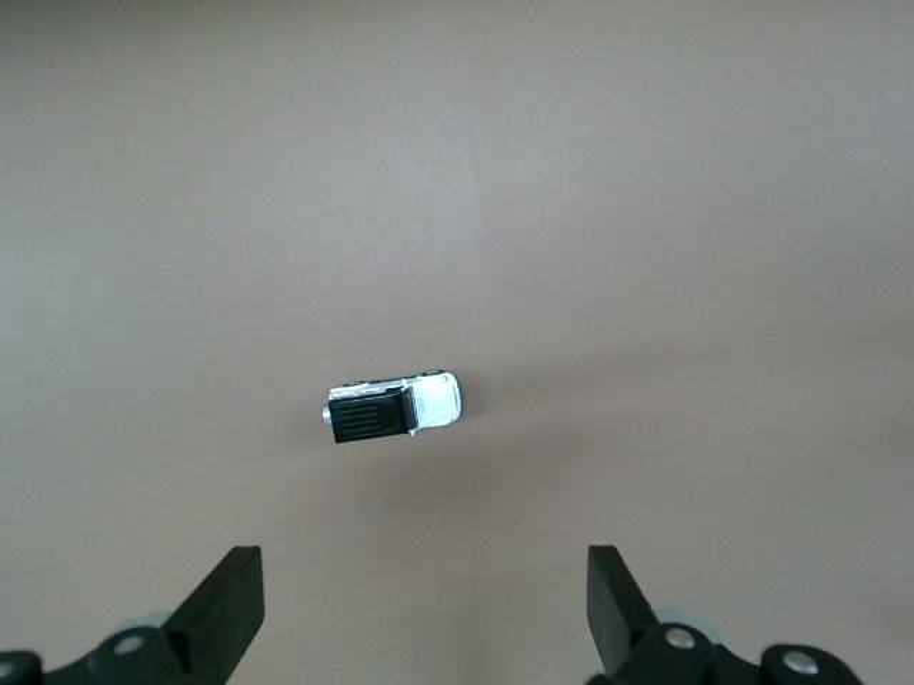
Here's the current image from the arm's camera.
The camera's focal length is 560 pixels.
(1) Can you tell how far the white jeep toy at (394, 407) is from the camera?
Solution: It's 20.4in away.
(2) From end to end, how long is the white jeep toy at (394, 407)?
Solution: 5.3in, roughly.
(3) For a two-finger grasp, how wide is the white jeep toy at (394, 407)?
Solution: roughly 2.0in
